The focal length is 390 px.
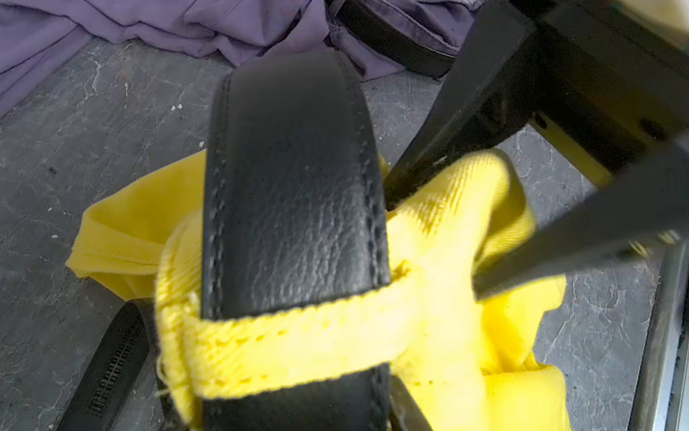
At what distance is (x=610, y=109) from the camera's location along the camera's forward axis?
127 mm

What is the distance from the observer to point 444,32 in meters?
0.473

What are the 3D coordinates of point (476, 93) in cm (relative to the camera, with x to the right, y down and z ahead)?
(4.3, -3.8, 13.4)

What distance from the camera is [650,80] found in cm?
11.2

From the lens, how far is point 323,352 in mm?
70

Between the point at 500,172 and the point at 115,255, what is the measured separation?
0.887 feet

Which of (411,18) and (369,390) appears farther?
(411,18)

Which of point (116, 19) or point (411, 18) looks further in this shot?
point (411, 18)

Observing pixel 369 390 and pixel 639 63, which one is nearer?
pixel 369 390

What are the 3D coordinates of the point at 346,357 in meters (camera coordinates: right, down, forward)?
(0.000, 0.024, 0.072)

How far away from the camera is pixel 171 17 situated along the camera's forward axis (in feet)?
1.362

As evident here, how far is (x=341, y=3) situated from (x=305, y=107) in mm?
402

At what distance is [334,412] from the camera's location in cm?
7.4

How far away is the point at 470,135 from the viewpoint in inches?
5.92

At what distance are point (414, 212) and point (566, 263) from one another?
42mm

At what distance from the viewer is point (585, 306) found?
1.304 feet

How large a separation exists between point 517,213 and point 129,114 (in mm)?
382
